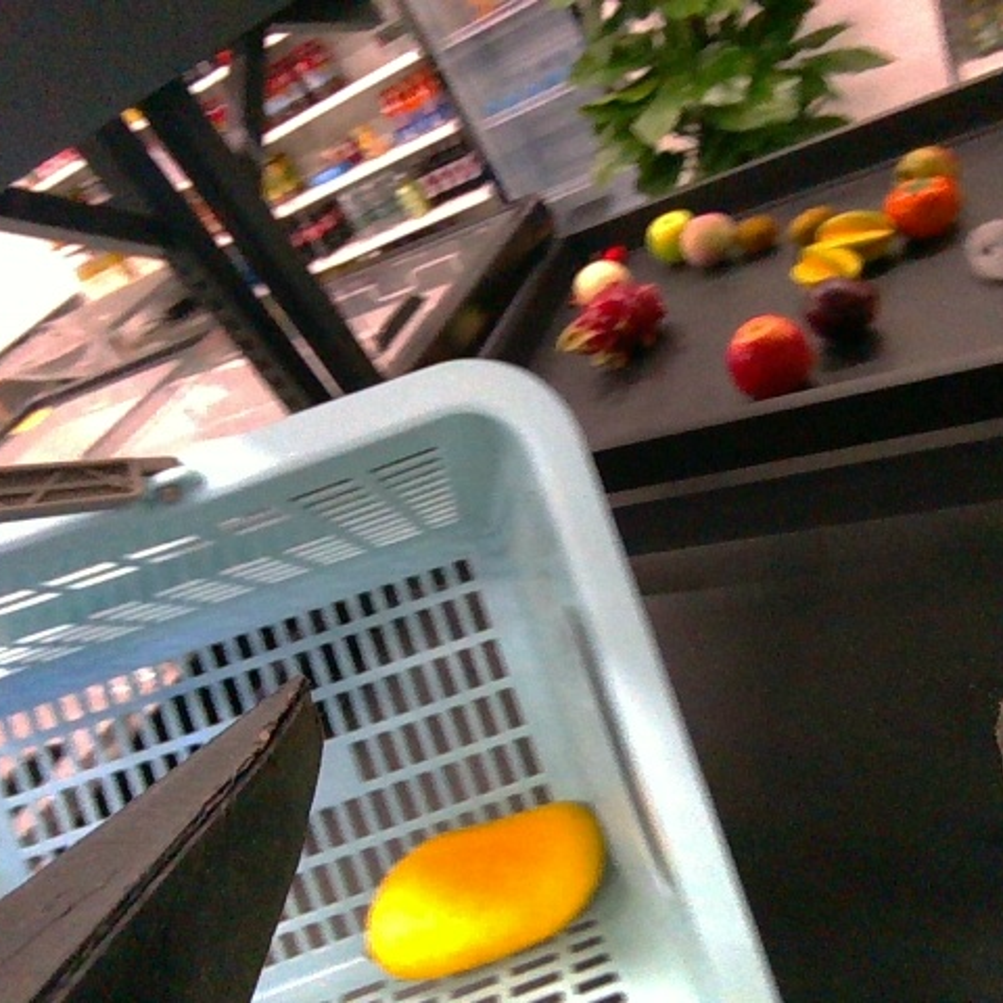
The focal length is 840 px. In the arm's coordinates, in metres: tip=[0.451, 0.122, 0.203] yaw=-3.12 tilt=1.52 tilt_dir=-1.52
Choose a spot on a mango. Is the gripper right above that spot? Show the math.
Mango: pixel (487, 889)
Where the gripper would land: below the picture
Offset right in the picture: about -0.172 m
Offset up in the picture: about 0.155 m
Picture right, in the arm's axes = (cos(yaw), sin(yaw)) = (cos(-3.12), sin(-3.12)) = (-1.000, -0.022)
Picture up, in the arm's axes = (-sin(yaw), cos(yaw)) = (0.022, -1.000)
Move = offset right * picture right + offset up * picture up = -0.172 * (-1.000, -0.022) + 0.155 * (0.022, -1.000) = (0.175, -0.151) m
Goal = tip + move = (0.451, 0.122) + (0.175, -0.151) = (0.626, -0.029) m
Distance to move = sqrt(0.175^2 + (-0.151)^2) = 0.231 m
Lined up (within 0.02 m)? 0.231 >= 0.02, so no
